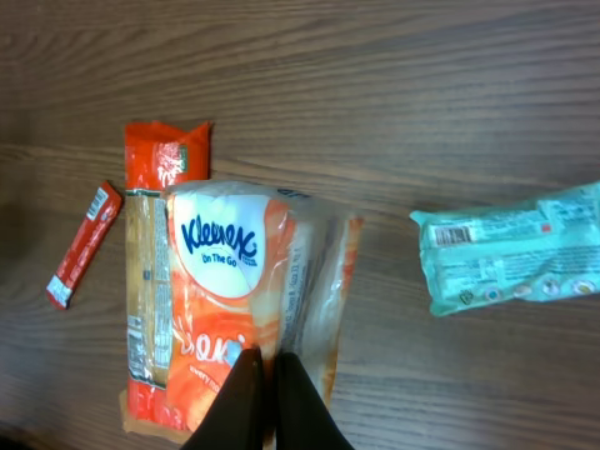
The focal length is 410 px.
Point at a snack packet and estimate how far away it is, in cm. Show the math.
Location: (523, 250)
Edge pixels: (517, 204), (533, 300)
Size in the image = √((533 - 517)² + (300 - 204)²) = 97 px
True size ≈ 6.7 cm
Depth = focal length × true size / size in the image = 410 × 6.7 / 97 = 28.3 cm
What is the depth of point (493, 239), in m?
0.28
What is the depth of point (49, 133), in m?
0.45
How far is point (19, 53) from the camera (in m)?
0.46
